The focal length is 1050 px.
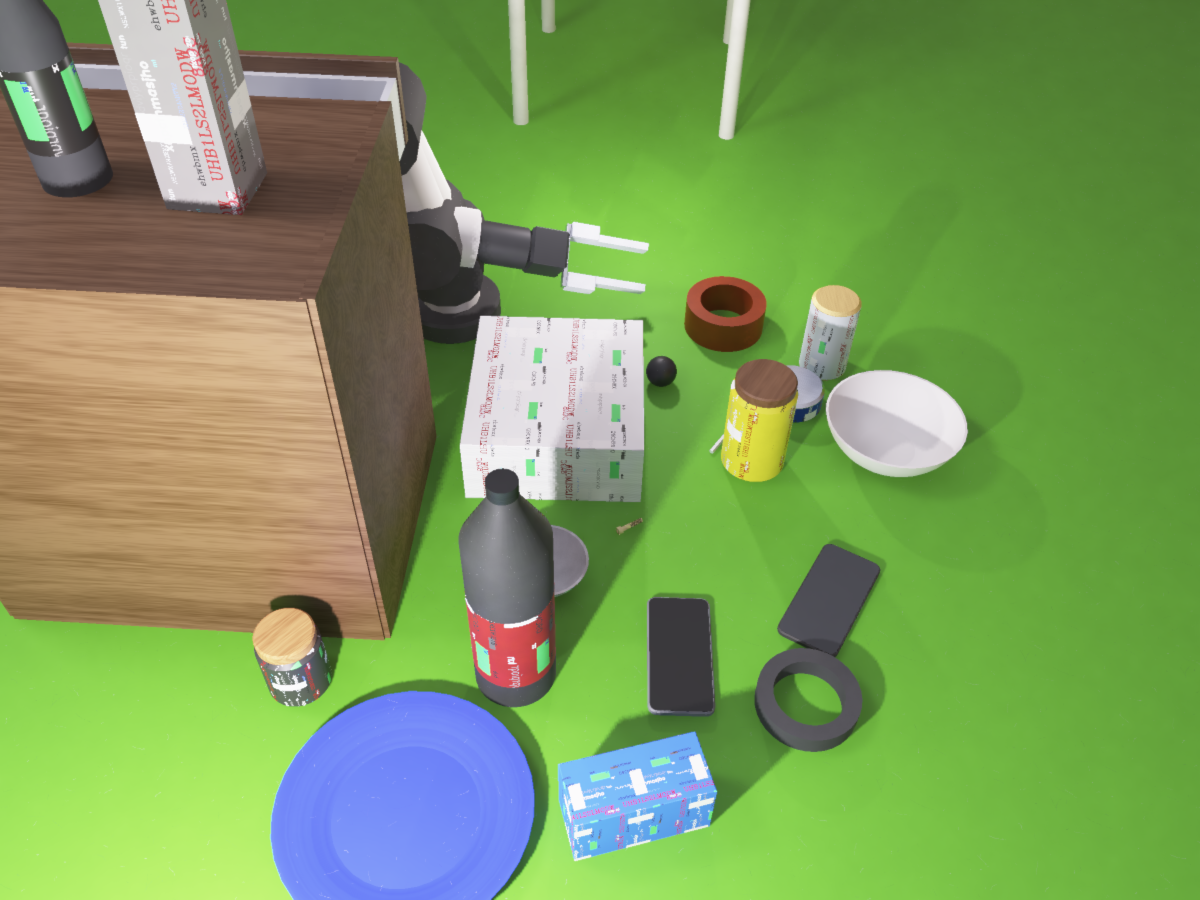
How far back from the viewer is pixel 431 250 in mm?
1376

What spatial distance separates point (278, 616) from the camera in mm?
1078

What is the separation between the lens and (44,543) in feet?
3.531

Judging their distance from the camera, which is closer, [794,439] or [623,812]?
[623,812]

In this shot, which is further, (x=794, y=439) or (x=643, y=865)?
(x=794, y=439)

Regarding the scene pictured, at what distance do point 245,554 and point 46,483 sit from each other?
0.195 meters

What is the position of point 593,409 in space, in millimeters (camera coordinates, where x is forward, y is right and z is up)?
(1295, -8, 50)

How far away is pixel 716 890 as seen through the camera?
0.989m

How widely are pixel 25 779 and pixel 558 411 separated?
687 mm

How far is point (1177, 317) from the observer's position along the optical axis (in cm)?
159.1

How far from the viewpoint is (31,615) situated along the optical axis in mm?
1175

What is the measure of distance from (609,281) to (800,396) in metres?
0.315

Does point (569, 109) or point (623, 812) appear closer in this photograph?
point (623, 812)

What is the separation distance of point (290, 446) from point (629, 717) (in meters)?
0.452

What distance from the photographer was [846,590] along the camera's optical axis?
1.221 metres

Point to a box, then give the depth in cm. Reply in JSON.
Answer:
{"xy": [635, 795], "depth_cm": 97.1}

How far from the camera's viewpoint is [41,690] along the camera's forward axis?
1.121m

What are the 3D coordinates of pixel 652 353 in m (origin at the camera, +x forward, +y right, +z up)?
(1.513, 0.075, 0.138)
